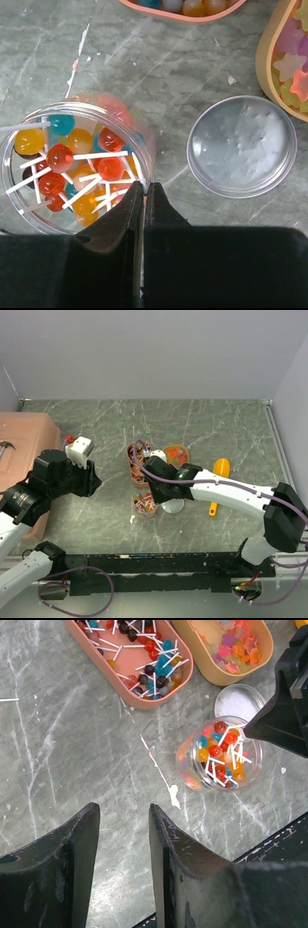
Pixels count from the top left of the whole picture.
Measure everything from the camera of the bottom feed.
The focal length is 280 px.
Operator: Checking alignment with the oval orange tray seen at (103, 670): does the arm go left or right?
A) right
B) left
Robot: B)
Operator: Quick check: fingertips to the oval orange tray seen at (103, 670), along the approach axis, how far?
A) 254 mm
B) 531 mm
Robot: A)
